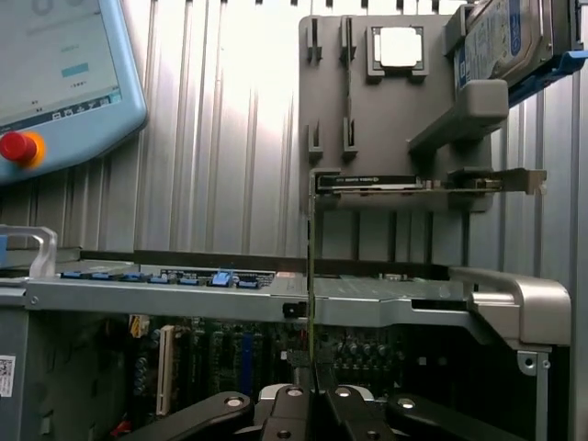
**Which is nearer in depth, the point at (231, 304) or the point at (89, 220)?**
The point at (231, 304) is nearer the lens.

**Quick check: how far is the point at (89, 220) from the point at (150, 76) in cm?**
Straight line: 17.4 centimetres.

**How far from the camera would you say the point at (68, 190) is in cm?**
39.6 centimetres or so.

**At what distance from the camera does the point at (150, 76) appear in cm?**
I'd estimate 40.2 centimetres.

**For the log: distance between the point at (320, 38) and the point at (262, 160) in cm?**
Best guess: 14.1 centimetres.

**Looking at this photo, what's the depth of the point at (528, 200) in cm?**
Looks like 39.4 centimetres.

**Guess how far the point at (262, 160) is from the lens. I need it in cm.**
Its depth is about 39.4 centimetres.

